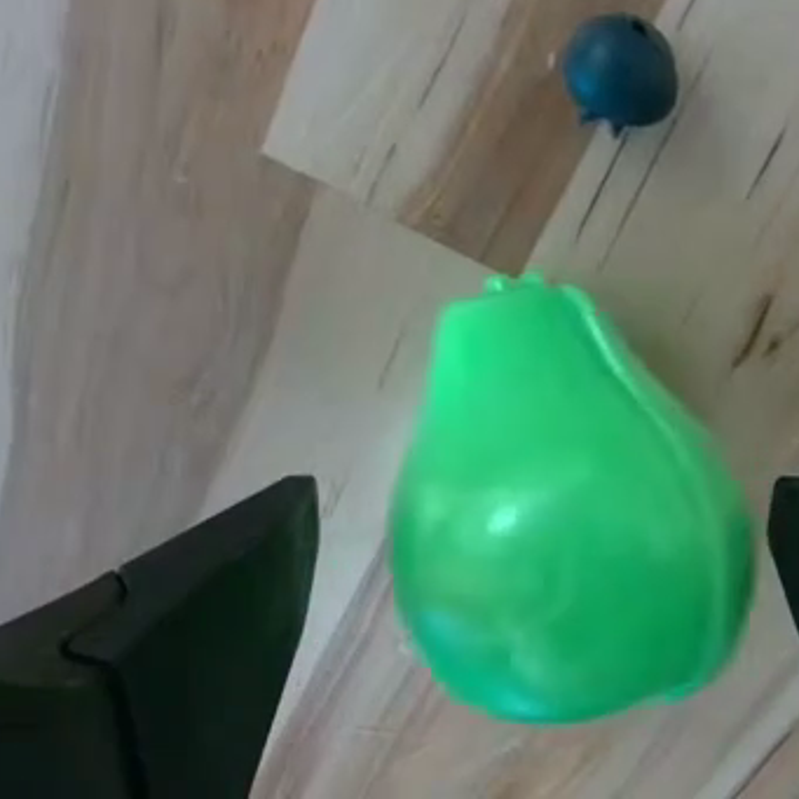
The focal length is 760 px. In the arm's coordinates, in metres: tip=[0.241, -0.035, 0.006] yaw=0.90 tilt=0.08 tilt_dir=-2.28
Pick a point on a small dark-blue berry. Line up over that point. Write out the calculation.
Small dark-blue berry: at (622, 69)
Going straight down, the gripper lands at: (563, 516)
Offset right in the picture ≈ 0.006 m
Offset up in the picture ≈ 0.060 m
Picture right, in the arm's axes = (cos(yaw), sin(yaw)) = (cos(0.90), sin(0.90)) = (0.622, 0.783)
Picture up, in the arm's axes = (-sin(yaw), cos(yaw)) = (-0.783, 0.622)
Move = offset right × picture right + offset up × picture up = 0.006 × (0.622, 0.783) + 0.060 × (-0.783, 0.622) = (-0.043, 0.042) m
Goal = tip + move = (0.241, -0.035) + (-0.043, 0.042) = (0.198, 0.007) m
Length of the move = √((-0.043)² + 0.042²) = 0.060 m
Lined up already (within 0.02 m)? 0.060 ≥ 0.02, so no
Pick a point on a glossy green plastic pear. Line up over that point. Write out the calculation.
Glossy green plastic pear: at (558, 518)
Going straight down, the gripper lands at: (563, 516)
Offset right in the picture ≈ 0.000 m
Offset up in the picture ≈ 0.009 m
Picture right, in the arm's axes = (cos(yaw), sin(yaw)) = (cos(0.90), sin(0.90)) = (0.622, 0.783)
Picture up, in the arm's axes = (-sin(yaw), cos(yaw)) = (-0.783, 0.622)
Move = offset right × picture right + offset up × picture up = 0.000 × (0.622, 0.783) + 0.009 × (-0.783, 0.622) = (-0.007, 0.006) m
Goal = tip + move = (0.241, -0.035) + (-0.007, 0.006) = (0.234, -0.029) m
Length of the move = √((-0.007)² + 0.006²) = 0.009 m
Lined up already (within 0.02 m)? 0.009 < 0.02, so yes
